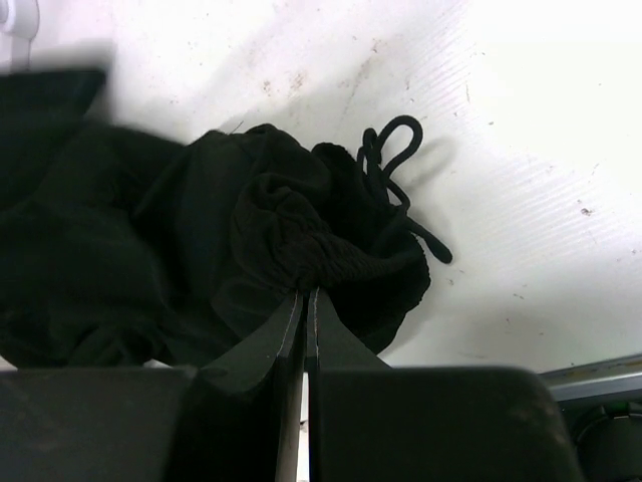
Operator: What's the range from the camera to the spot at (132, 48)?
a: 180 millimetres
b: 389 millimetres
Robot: b
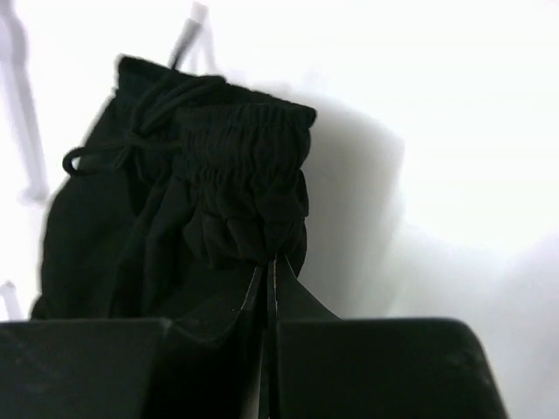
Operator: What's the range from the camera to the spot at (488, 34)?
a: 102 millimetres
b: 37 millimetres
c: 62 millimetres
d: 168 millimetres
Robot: d
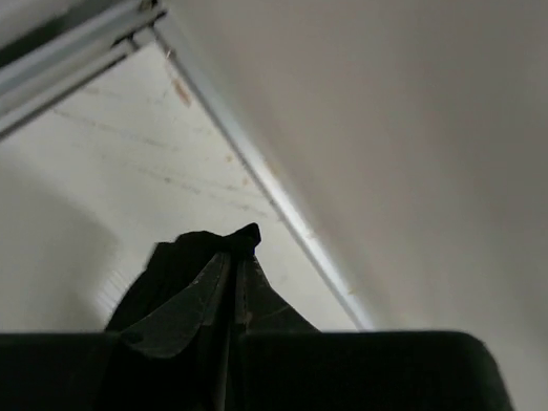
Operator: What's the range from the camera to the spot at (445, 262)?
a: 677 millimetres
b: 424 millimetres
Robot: b
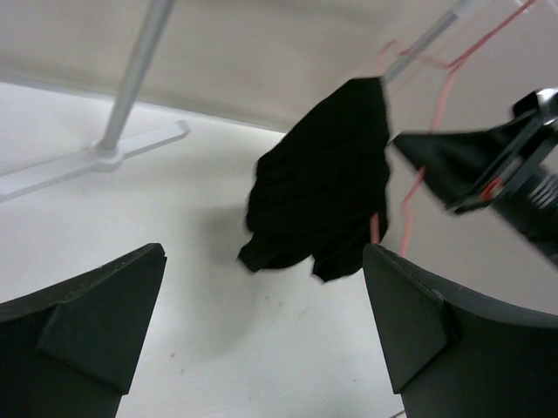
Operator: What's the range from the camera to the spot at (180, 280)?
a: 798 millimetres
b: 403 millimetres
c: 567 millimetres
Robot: c
